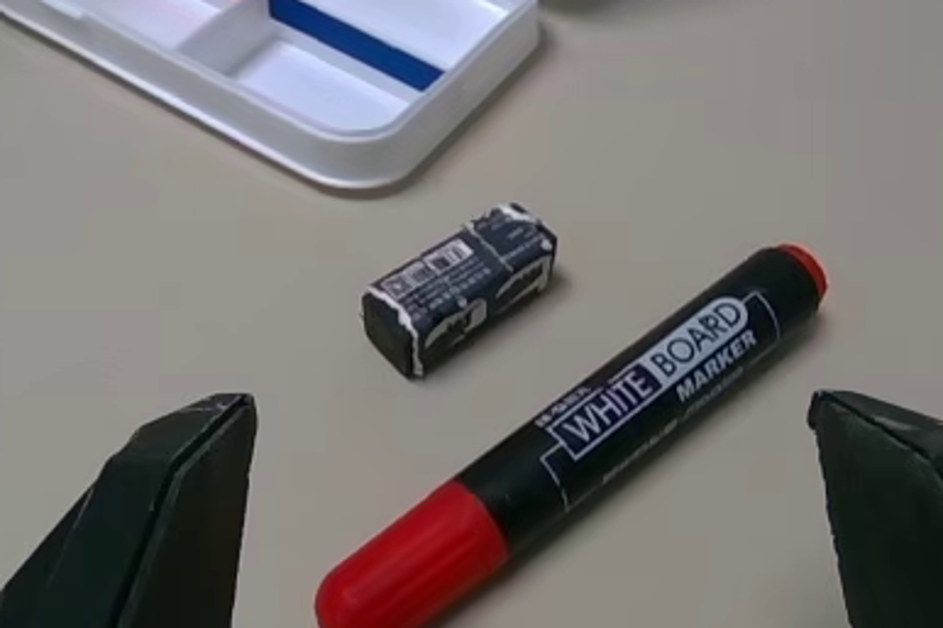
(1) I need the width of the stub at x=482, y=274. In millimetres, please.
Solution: 21 mm
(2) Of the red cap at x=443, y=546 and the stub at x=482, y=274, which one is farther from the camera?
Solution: The stub
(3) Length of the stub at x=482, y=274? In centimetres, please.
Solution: 4.5 cm
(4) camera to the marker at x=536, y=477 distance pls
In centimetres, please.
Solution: 17.2 cm
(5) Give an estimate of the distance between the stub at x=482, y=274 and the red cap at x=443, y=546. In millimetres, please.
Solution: 62 mm
